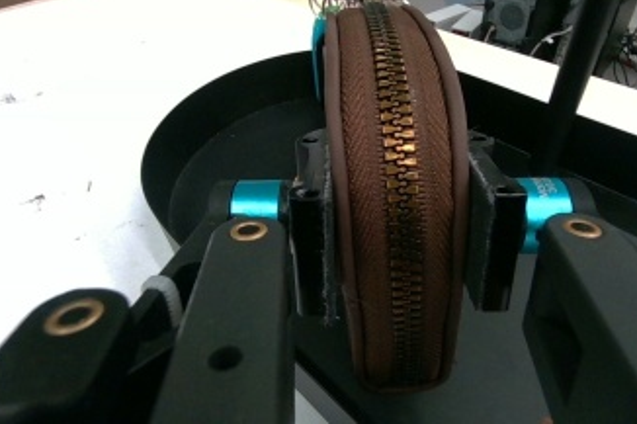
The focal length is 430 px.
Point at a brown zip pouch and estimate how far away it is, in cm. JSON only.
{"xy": [395, 118], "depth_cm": 7.7}
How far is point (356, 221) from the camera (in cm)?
8.1
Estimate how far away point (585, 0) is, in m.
0.145
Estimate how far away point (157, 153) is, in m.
0.184
